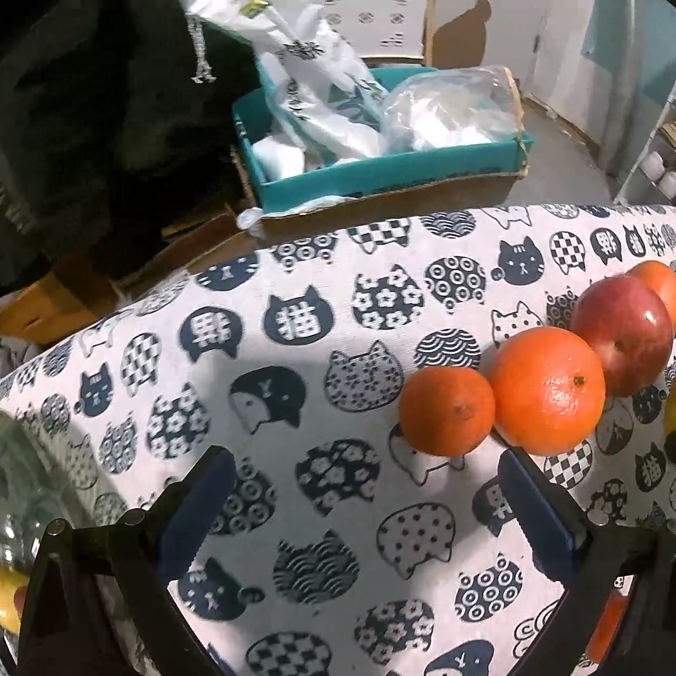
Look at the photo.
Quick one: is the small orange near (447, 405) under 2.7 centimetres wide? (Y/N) N
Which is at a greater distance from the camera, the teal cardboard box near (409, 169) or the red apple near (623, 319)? teal cardboard box
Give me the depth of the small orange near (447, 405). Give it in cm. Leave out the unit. 12.9
